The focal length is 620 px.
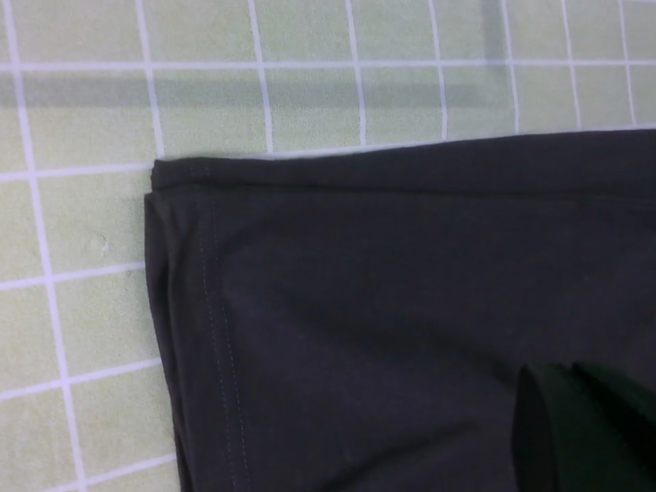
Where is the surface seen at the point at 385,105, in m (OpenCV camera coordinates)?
(0.028, -0.068, 0.298)

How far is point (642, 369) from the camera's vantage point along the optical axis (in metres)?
0.370

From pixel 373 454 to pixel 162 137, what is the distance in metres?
0.169

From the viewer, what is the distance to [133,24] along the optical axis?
247 millimetres

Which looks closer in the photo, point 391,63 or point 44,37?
point 44,37

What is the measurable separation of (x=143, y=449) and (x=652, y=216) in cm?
31.8

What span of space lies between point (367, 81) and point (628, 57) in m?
0.187

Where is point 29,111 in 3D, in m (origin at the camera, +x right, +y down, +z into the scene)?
(-0.110, -0.049, 0.230)

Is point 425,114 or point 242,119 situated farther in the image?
point 425,114

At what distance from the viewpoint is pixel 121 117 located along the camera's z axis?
0.244 metres

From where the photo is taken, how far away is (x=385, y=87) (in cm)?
29.8

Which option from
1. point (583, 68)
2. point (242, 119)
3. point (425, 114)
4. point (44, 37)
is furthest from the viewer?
point (583, 68)

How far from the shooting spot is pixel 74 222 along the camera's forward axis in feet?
0.772

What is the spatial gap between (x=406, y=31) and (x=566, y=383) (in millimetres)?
237

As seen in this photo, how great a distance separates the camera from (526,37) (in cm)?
34.0

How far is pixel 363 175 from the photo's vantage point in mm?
291

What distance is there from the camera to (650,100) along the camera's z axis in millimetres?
385

